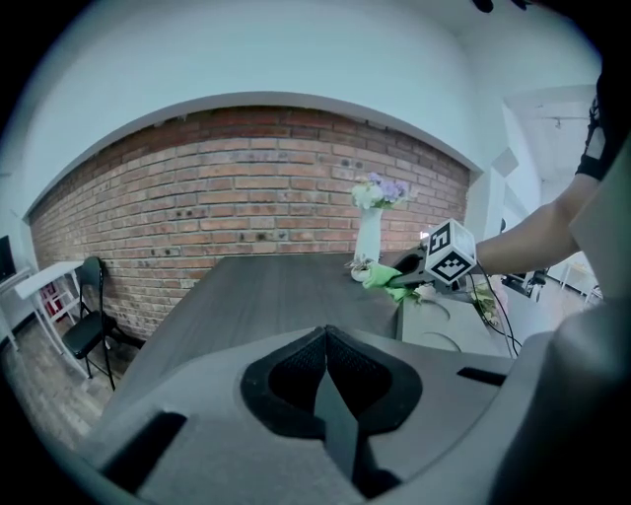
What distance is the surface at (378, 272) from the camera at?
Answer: 31.4 centimeters
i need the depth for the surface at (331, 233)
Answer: 71.6 centimeters
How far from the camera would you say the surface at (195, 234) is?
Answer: 57.1 centimeters
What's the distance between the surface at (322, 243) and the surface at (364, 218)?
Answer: 26.7 centimeters
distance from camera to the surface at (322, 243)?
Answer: 72.0 centimeters
